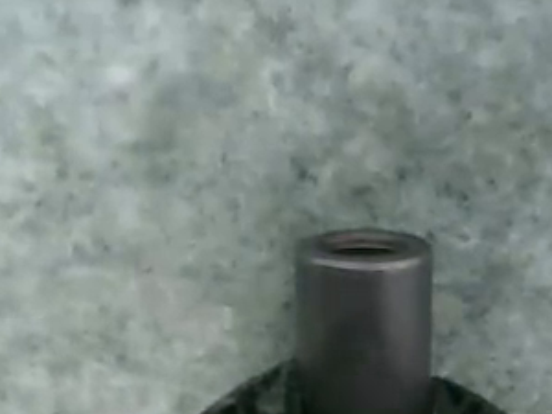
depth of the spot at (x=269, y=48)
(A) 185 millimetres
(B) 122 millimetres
(B) 122 millimetres
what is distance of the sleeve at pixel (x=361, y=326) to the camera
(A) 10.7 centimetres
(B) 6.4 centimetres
(A) 10.7 centimetres
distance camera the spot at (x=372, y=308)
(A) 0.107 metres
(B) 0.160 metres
(A) 0.107 metres
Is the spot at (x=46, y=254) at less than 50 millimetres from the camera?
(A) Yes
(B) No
(B) No
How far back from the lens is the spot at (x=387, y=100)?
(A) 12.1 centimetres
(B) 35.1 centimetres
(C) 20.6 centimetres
(A) 12.1 centimetres
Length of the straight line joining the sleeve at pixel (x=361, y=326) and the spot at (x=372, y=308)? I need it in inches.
0.1 inches
